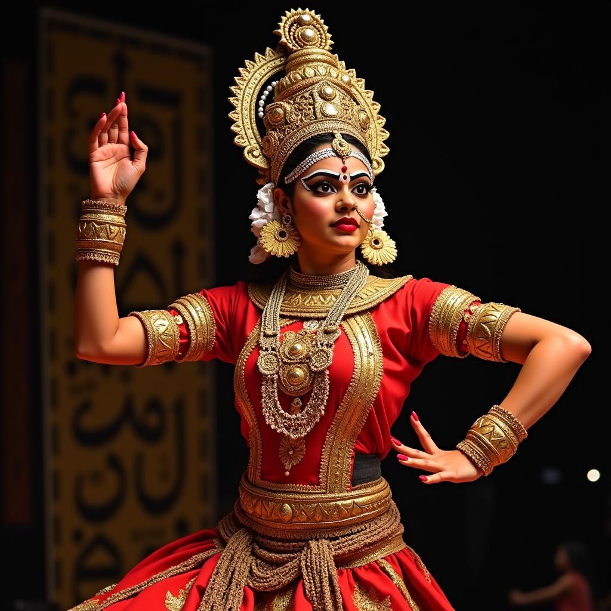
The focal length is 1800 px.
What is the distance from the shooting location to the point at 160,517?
27.6ft

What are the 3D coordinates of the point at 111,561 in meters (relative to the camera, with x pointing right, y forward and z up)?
(-0.87, 8.11, -1.15)

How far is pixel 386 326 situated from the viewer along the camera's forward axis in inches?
171

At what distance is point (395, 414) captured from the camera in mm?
4436

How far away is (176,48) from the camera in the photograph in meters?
8.31

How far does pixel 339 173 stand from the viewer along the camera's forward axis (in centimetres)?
434

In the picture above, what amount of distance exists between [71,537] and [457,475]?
4.23 meters

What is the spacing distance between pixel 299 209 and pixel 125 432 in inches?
159

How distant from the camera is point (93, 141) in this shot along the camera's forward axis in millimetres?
4340

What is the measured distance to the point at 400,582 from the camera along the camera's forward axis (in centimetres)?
422

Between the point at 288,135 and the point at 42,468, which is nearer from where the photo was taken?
the point at 288,135

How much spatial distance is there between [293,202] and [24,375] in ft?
11.5

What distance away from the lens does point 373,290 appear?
14.6 feet

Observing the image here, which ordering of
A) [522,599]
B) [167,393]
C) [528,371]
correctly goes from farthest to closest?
[167,393] > [522,599] > [528,371]

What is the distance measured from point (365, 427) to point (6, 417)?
142 inches

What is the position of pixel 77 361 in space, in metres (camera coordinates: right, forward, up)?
(-1.01, 8.02, -0.25)

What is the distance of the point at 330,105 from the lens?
4.44 m

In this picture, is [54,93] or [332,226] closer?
[332,226]

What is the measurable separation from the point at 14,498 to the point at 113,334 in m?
3.50

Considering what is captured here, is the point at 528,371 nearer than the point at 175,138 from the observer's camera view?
Yes

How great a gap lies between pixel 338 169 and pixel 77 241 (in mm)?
647

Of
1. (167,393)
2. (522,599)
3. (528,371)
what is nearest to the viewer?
(528,371)

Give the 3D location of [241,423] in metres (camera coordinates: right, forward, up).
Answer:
(-0.16, 4.52, -0.30)
